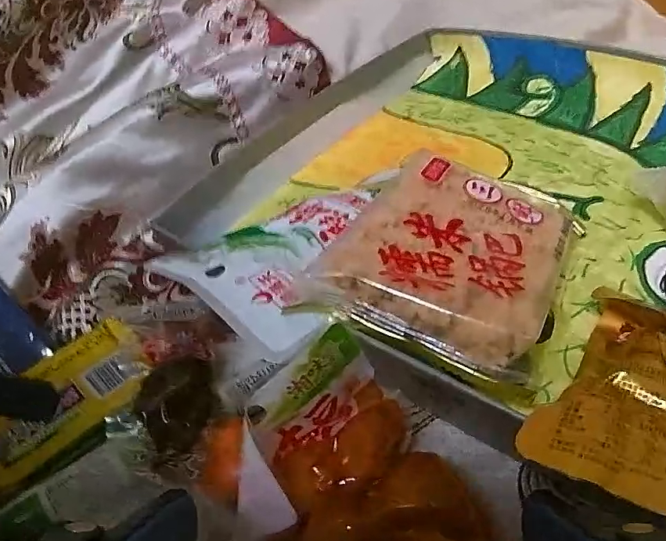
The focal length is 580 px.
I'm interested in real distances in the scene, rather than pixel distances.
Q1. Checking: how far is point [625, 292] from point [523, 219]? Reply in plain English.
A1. About 0.051 m apart.

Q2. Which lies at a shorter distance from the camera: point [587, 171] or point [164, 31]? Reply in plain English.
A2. Point [587, 171] is closer.

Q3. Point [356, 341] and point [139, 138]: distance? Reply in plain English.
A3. Straight line: 0.227 m.

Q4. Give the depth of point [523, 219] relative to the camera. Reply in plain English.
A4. Around 0.225 m.

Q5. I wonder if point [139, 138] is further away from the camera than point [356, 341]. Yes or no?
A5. yes

